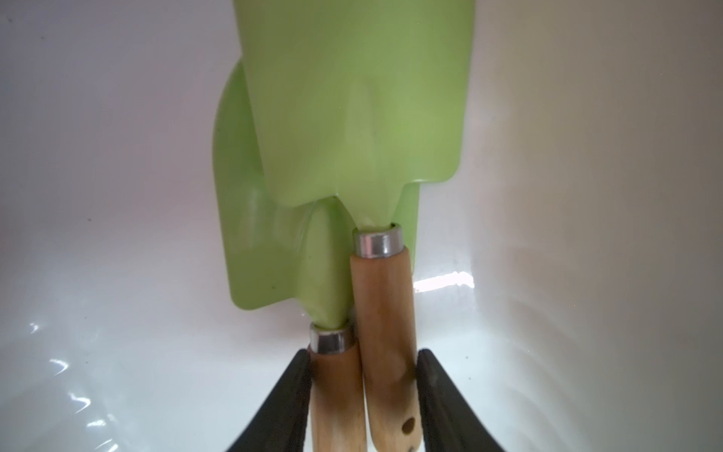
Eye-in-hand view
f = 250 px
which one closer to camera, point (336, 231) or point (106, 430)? Point (336, 231).
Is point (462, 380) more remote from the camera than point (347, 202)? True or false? True.
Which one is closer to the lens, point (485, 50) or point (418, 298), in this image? Point (485, 50).
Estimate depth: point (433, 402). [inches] 3 inches.
